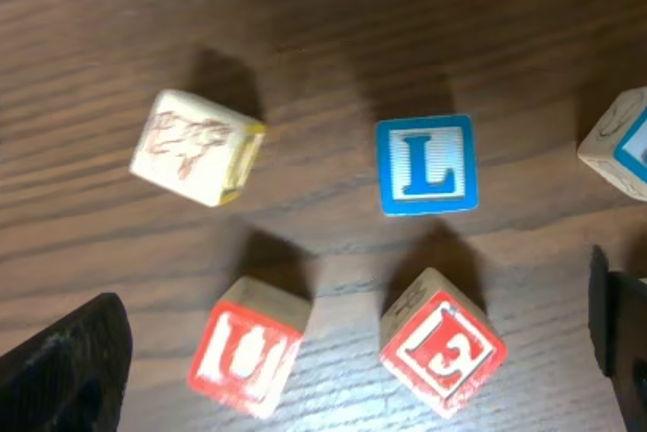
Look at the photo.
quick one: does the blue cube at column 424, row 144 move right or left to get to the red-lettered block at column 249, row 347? Left
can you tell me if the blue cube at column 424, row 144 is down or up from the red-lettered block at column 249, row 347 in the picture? Up
